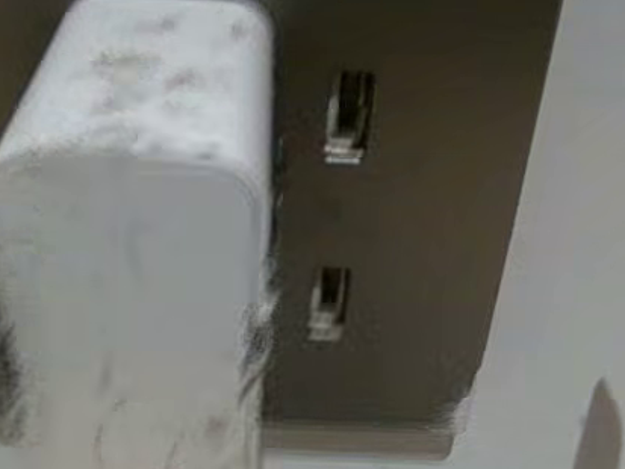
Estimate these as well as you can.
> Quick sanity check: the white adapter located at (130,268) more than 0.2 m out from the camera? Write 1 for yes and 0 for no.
0
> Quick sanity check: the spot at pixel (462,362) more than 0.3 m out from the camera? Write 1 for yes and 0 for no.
0
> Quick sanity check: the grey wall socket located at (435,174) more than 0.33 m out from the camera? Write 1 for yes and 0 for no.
0
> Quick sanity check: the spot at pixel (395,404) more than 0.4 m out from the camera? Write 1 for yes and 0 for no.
0
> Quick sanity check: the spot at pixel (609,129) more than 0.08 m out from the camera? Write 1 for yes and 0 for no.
1
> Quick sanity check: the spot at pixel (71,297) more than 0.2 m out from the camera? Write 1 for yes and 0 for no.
0
